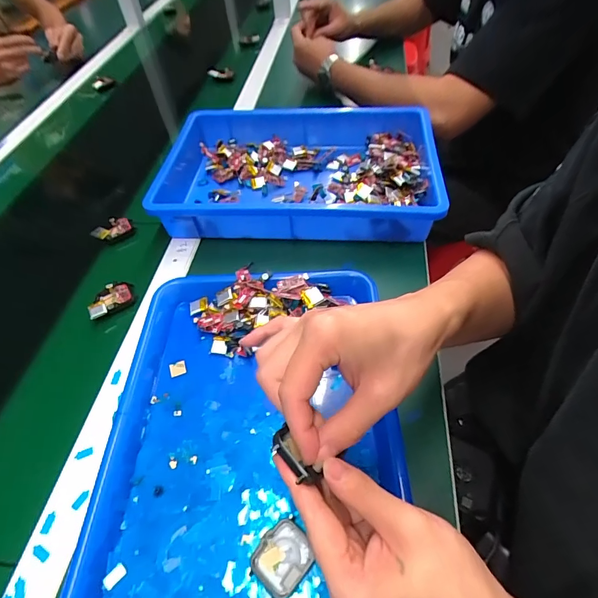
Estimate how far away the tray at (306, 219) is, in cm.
56.2
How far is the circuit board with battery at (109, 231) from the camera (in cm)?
54.8
